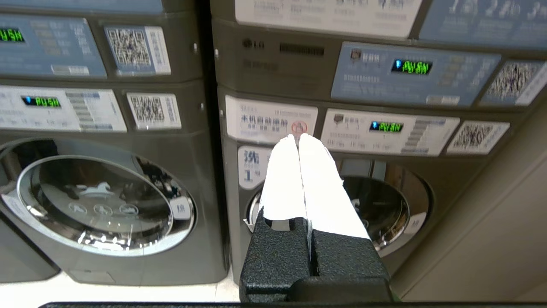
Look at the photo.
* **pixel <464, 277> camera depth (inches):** 41.8
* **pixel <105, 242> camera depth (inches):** 37.9
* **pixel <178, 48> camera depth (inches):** 20.5
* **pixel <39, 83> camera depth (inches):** 21.3
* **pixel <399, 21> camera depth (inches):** 17.5
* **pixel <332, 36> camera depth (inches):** 18.3
